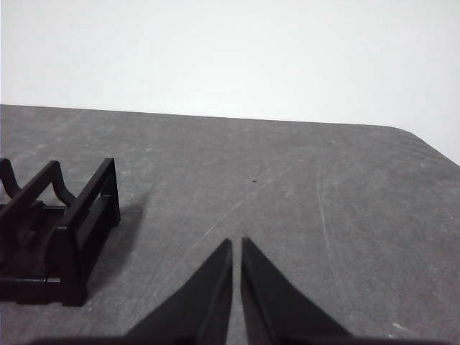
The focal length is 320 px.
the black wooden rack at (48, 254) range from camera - 27.7 centimeters.
